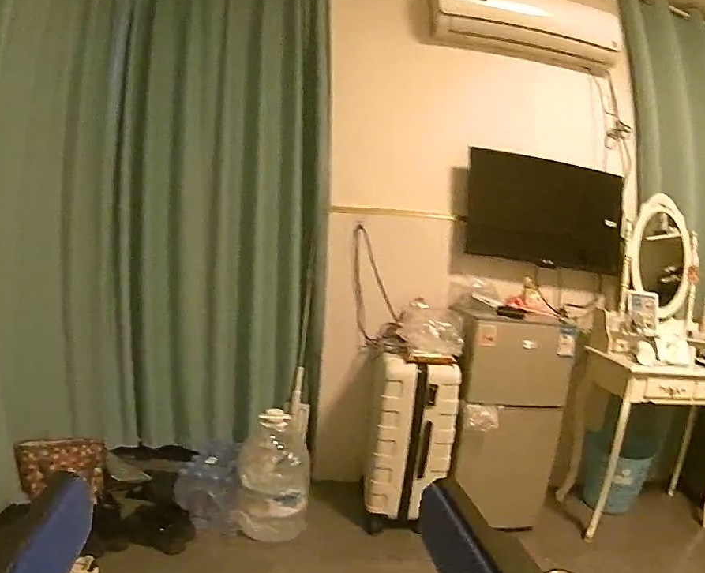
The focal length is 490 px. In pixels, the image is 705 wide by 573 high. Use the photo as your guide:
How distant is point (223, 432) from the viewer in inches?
80.73

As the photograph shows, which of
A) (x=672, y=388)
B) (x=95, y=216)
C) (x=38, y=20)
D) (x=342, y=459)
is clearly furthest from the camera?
(x=342, y=459)

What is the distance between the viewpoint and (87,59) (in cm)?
160.7

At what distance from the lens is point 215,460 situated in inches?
64.53

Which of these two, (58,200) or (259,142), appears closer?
(58,200)

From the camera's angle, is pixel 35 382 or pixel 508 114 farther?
pixel 508 114

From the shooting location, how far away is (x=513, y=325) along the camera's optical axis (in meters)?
1.60

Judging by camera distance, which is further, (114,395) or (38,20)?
(114,395)

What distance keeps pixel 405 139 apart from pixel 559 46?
0.85 meters

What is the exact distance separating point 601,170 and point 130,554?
91.13 inches

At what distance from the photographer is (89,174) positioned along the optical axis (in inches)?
67.58

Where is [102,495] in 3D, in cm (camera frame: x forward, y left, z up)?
(143.3, 86.5, -73.0)

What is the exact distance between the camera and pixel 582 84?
192.2 cm

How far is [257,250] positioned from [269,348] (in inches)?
16.43

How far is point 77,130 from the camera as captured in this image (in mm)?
1608

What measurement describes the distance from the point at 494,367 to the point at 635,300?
2.623ft

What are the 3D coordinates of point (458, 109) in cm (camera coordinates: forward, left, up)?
(193.2, -46.5, 74.5)

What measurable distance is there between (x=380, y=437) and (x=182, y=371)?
37.64 inches

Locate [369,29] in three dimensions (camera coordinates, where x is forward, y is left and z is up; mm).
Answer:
(1926, -119, 1123)

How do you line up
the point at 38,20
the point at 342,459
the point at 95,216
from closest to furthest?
the point at 38,20, the point at 95,216, the point at 342,459

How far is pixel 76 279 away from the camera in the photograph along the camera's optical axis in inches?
65.91

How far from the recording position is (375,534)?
5.246 feet

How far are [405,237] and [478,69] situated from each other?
82.3 cm
